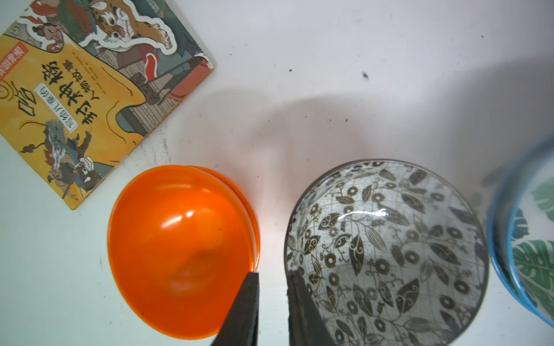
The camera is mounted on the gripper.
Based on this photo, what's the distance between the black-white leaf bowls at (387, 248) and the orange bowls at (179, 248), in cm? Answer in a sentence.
The segment joining the black-white leaf bowls at (387, 248) and the orange bowls at (179, 248) has a length of 18.0 cm.
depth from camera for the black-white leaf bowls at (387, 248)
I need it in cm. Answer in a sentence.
The depth at the black-white leaf bowls at (387, 248) is 15.9 cm.
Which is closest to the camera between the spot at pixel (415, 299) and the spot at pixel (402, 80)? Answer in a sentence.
Of the two, the spot at pixel (415, 299) and the spot at pixel (402, 80), the one nearest the camera is the spot at pixel (415, 299).
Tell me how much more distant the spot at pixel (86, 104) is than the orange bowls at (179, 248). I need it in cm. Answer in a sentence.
Taking the orange bowls at (179, 248) as the reference, the spot at pixel (86, 104) is farther away by 3.3 cm.
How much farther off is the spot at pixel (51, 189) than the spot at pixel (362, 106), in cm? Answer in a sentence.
Seen from the camera, the spot at pixel (51, 189) lies further off than the spot at pixel (362, 106) by about 5.3 cm.
